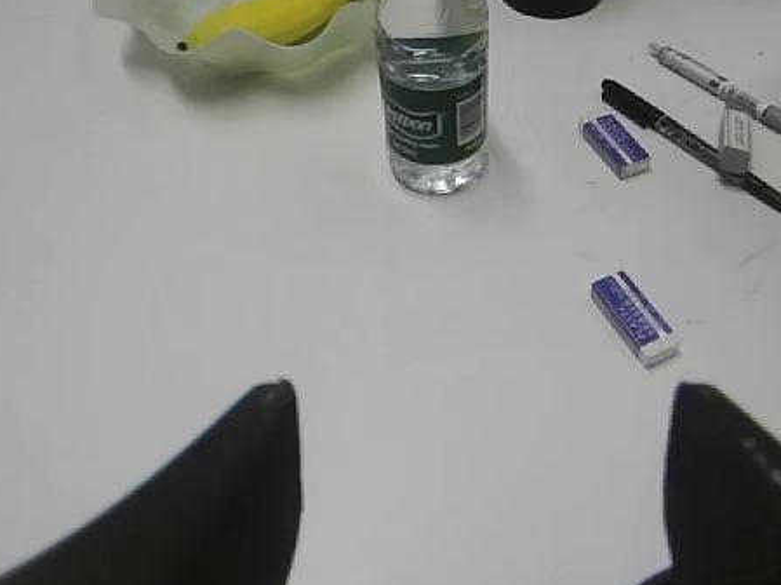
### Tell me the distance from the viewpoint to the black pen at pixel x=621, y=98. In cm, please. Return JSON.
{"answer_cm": 53.4}

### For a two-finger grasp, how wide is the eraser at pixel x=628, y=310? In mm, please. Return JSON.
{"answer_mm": 22}

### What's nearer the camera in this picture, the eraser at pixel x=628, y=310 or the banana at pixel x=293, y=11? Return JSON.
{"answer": "eraser"}

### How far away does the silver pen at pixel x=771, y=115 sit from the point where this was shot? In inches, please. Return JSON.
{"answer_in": 20.5}

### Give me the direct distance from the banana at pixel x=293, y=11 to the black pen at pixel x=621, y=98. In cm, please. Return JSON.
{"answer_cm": 22.2}

